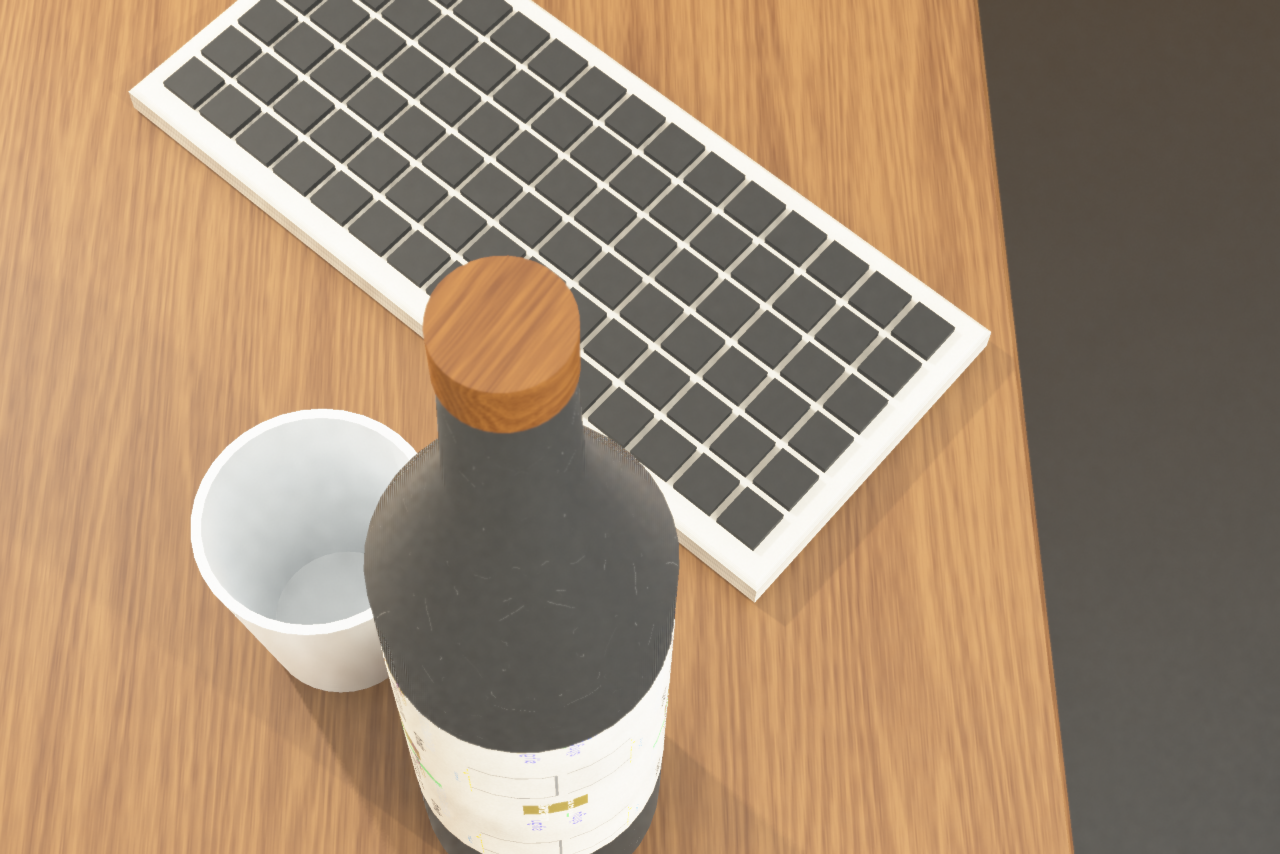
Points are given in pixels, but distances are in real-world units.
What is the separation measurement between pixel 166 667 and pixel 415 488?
0.806 feet

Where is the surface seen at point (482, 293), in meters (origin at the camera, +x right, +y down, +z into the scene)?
(-0.030, -0.026, 0.396)

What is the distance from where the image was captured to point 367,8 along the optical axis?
780mm

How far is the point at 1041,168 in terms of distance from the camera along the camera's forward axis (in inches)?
70.38

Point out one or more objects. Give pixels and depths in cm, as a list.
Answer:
- bottle [524, 585]: 45.4 cm

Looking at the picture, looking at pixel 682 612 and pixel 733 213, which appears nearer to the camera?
pixel 682 612

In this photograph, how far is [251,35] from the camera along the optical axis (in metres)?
0.774

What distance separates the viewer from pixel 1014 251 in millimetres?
1750

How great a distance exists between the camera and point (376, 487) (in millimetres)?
653

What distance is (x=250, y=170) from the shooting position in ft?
2.451

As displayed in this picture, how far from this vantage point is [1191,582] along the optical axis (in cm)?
161.9

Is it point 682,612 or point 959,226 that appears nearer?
point 682,612

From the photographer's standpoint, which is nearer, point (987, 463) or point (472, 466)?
point (472, 466)

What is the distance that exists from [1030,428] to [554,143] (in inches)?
39.09

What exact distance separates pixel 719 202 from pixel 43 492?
25.7cm

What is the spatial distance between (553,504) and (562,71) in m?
0.359

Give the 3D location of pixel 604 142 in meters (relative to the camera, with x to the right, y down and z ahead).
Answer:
(-0.013, -0.104, 0.752)

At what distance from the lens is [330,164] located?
0.745 meters
